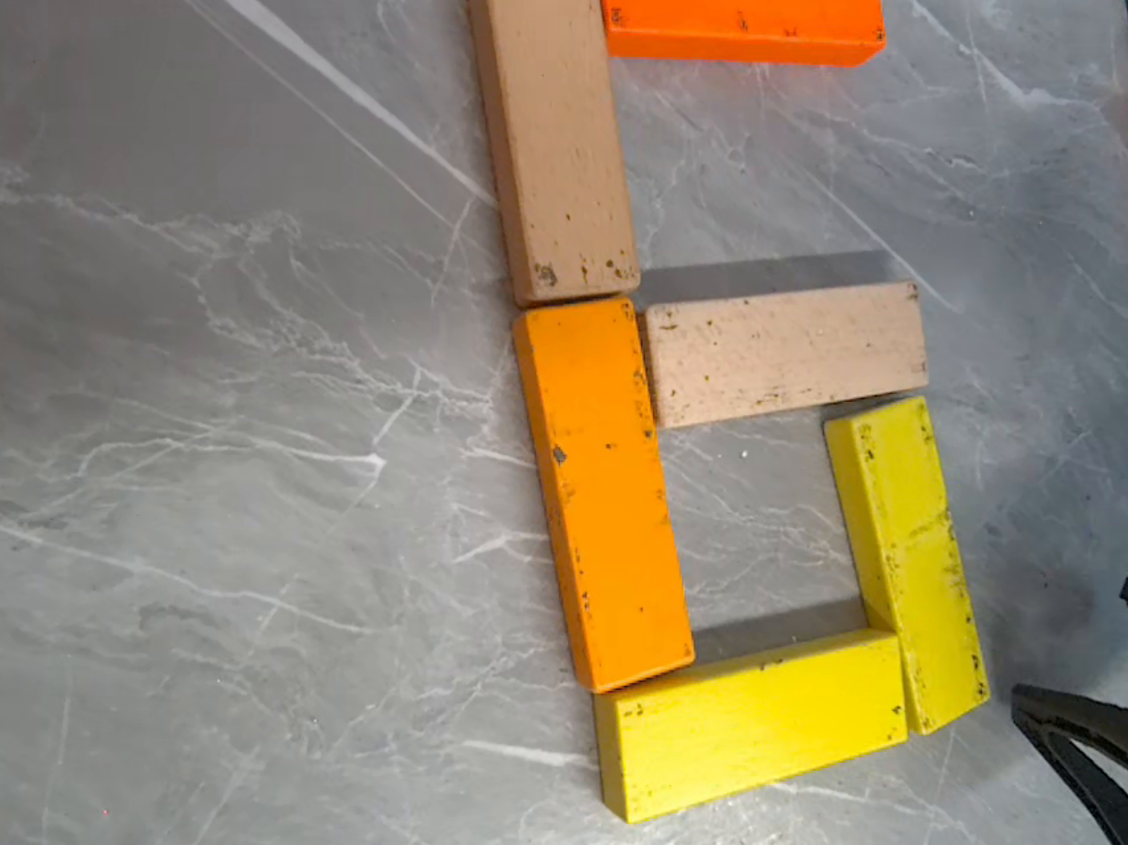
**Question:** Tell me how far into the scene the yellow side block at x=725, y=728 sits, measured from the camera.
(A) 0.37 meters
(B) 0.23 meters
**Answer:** B

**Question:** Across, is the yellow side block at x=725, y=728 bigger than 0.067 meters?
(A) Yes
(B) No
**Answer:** B

